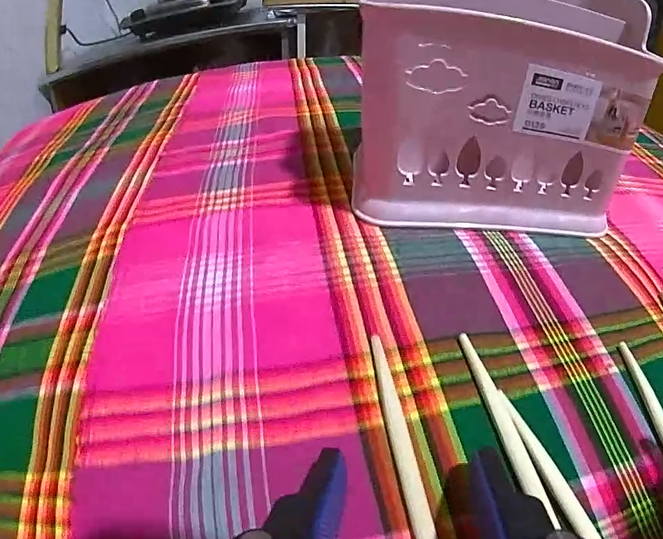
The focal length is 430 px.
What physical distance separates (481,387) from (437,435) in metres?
0.024

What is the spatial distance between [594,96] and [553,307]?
0.102 meters

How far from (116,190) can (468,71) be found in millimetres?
226

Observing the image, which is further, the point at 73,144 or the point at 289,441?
the point at 73,144

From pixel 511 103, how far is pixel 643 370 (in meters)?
0.128

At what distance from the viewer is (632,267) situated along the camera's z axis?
0.185m

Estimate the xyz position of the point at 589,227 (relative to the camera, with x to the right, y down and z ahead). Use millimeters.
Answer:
(138, -28, 204)

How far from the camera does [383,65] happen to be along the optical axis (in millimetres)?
165

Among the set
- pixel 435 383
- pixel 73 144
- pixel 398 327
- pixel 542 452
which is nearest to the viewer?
pixel 542 452

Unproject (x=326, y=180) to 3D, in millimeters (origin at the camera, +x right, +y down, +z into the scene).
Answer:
(-4, -52, 249)

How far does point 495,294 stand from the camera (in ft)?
0.565

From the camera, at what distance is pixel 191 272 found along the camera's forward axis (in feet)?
0.628

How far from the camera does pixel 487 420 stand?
0.128 metres

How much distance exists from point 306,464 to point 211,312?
0.077 metres

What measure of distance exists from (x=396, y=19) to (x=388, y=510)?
6.87 inches

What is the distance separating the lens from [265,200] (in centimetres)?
23.4

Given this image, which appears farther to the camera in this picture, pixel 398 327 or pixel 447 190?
pixel 447 190

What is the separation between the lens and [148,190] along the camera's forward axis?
0.841 feet

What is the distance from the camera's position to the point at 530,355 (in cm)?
14.8

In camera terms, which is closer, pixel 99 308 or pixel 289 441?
pixel 289 441

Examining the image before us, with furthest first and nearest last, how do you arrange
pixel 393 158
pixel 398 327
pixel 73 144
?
pixel 73 144 → pixel 393 158 → pixel 398 327

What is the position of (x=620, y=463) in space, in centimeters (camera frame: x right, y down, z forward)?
(9.7, 6.3, 11.0)

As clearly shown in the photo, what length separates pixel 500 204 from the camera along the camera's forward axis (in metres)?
0.205
